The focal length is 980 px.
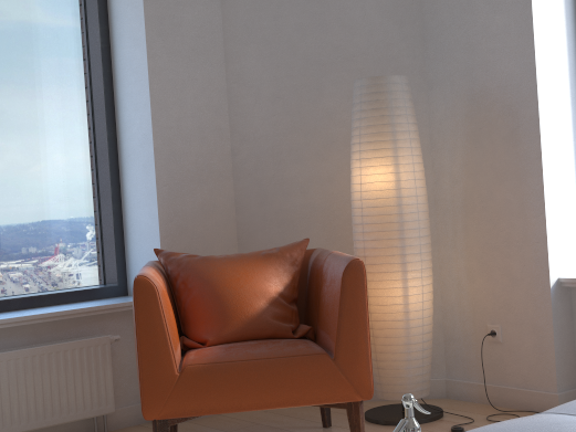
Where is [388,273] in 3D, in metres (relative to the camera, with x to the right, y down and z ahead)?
(0.44, 0.25, 4.32)

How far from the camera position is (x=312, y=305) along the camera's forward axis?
414 centimetres

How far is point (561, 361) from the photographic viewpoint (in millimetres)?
4352

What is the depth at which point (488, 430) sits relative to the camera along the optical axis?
2.43m

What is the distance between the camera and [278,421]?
15.0ft

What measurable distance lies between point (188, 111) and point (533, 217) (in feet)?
5.59

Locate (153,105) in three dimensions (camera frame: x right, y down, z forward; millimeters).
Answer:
(-639, -524, 4638)

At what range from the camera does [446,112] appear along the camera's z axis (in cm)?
472

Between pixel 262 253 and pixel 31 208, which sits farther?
pixel 31 208

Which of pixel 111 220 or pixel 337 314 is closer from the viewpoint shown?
pixel 337 314

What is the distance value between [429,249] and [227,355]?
1.19 meters

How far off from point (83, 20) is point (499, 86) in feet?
6.85

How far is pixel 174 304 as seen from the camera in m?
4.10

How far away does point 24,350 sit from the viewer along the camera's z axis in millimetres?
4249

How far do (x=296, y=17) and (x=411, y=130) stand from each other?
0.93 meters

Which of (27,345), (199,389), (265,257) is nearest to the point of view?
(199,389)

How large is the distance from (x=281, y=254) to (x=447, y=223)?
1.02 m

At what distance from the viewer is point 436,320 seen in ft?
15.9

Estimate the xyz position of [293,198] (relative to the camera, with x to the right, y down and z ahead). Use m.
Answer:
(0.03, -0.09, 4.89)

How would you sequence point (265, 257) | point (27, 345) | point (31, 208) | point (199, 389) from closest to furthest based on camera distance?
point (199, 389), point (265, 257), point (27, 345), point (31, 208)

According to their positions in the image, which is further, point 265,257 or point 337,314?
point 265,257

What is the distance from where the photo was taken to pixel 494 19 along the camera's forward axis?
4456 mm

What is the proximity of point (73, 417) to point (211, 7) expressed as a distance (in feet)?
6.83
